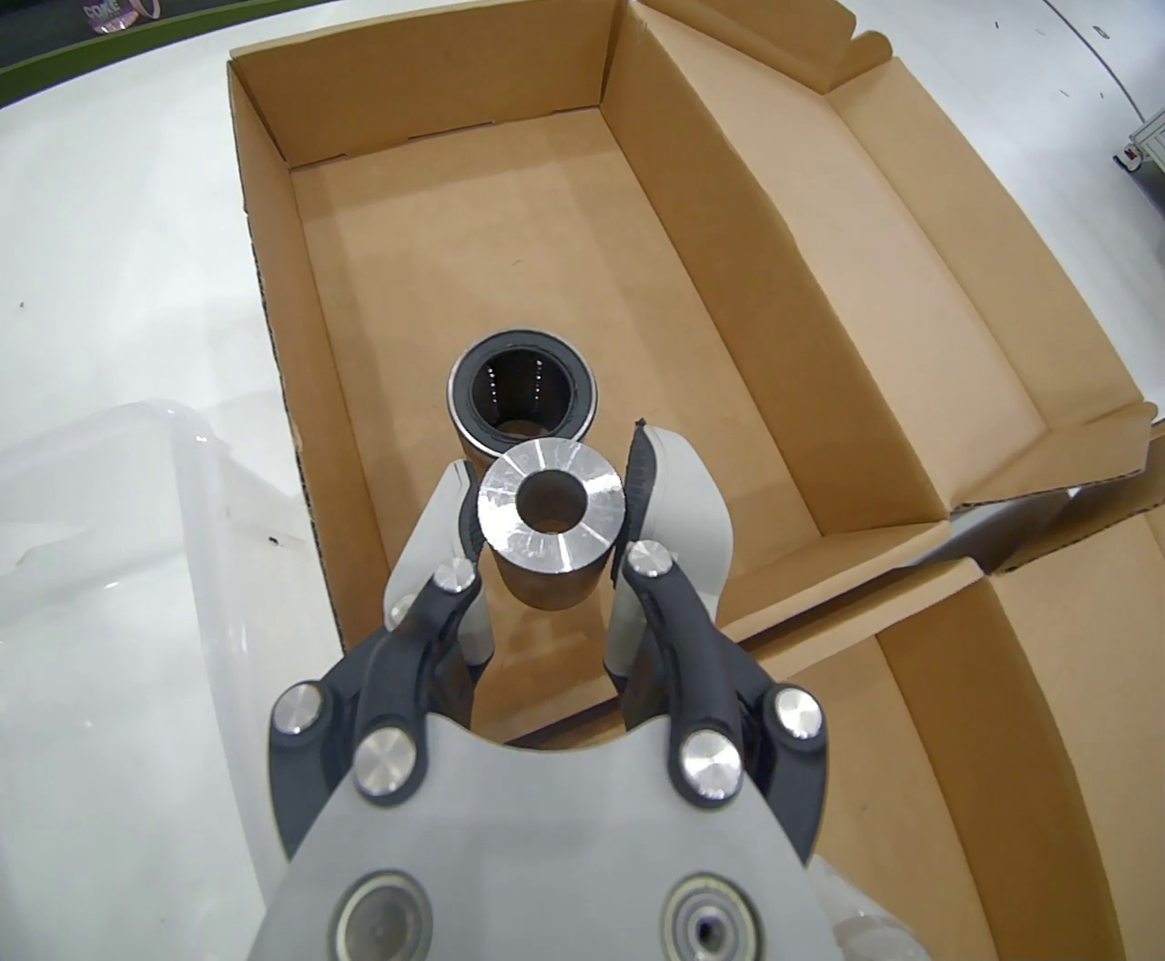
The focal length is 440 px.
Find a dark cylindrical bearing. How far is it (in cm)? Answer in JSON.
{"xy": [520, 385], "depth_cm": 17.0}
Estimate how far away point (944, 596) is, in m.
0.142
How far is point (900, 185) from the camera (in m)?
0.292
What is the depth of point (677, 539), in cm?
9.9
